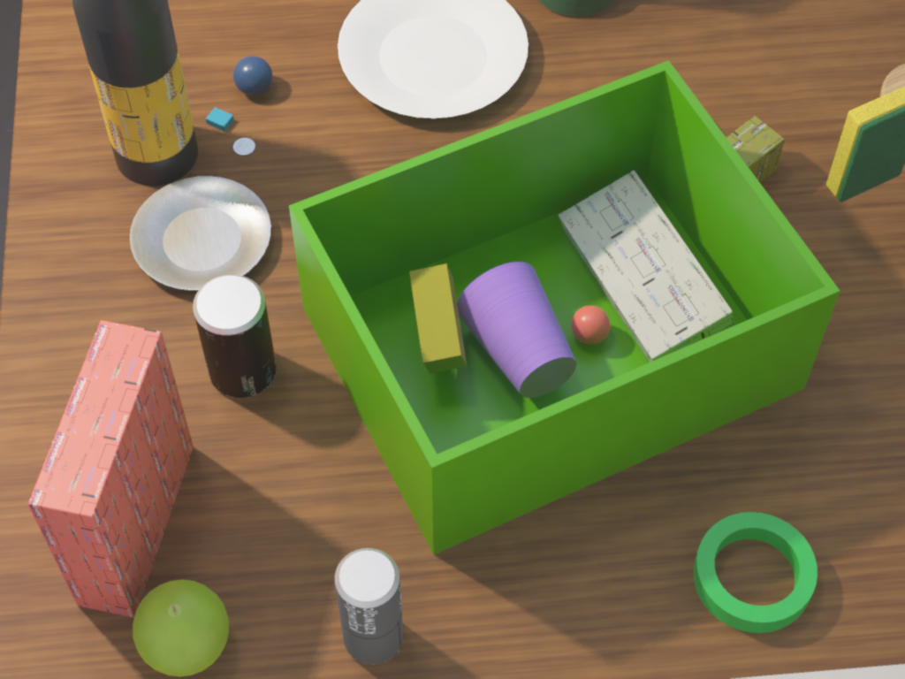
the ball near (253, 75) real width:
4 cm
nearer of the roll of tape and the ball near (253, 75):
The roll of tape
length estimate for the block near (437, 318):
10 cm
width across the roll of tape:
11 cm
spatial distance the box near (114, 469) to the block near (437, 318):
36 cm
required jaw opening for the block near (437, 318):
4 cm
